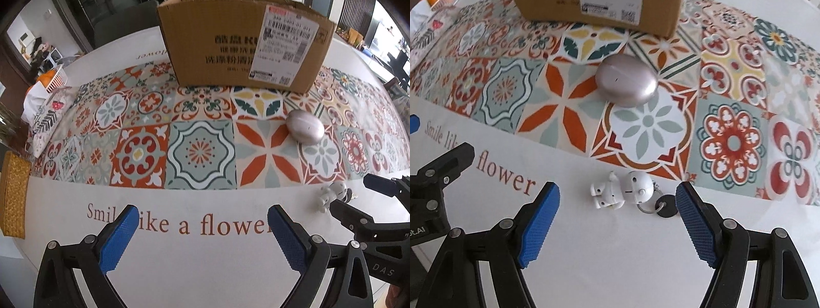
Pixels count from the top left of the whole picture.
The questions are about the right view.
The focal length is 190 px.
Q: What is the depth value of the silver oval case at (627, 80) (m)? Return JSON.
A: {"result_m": 0.170}
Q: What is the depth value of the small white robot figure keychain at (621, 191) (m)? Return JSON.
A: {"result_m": 0.146}
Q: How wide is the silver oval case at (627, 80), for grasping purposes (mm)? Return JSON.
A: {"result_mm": 58}
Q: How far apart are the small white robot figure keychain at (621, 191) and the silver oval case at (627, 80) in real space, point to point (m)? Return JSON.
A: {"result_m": 0.096}
